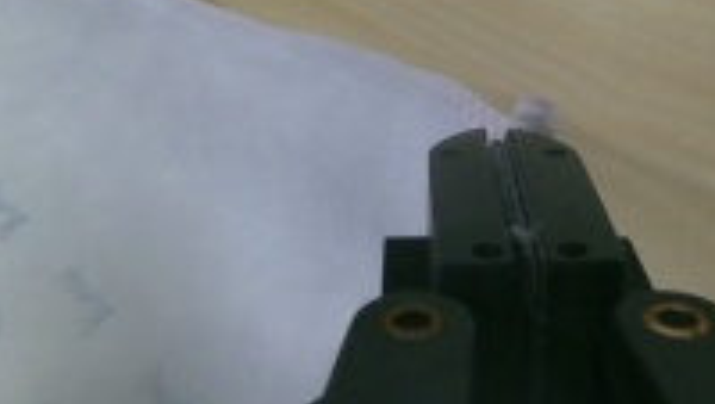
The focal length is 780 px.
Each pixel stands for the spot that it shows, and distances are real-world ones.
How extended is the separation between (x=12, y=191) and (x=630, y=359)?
19.3cm

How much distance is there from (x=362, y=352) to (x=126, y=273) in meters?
0.131

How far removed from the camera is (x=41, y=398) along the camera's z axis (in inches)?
6.96

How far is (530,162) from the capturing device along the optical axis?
10.2 cm

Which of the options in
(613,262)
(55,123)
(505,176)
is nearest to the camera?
(613,262)

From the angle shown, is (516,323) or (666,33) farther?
(666,33)

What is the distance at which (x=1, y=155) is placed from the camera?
0.751ft

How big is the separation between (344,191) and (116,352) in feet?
0.199

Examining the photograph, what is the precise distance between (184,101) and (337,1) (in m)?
0.067

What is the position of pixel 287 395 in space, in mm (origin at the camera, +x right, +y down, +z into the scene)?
(-13, 37, 155)

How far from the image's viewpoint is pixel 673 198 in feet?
0.563

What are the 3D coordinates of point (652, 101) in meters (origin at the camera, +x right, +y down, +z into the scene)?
(0.074, -0.025, 0.188)

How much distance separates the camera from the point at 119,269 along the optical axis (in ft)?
0.619

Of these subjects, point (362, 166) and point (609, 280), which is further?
point (362, 166)

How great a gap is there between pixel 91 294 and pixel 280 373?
0.184 ft

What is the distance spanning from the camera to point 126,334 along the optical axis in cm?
17.8

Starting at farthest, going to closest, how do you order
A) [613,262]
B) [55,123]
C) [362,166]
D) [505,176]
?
[55,123]
[362,166]
[505,176]
[613,262]

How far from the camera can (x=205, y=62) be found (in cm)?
21.4

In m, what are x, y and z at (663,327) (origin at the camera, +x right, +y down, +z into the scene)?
(0.028, 0.011, 0.070)

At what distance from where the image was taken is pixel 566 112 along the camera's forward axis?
19.5cm

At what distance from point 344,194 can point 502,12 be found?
8.6cm

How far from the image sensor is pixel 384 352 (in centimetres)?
6.8

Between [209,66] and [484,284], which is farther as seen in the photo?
[209,66]
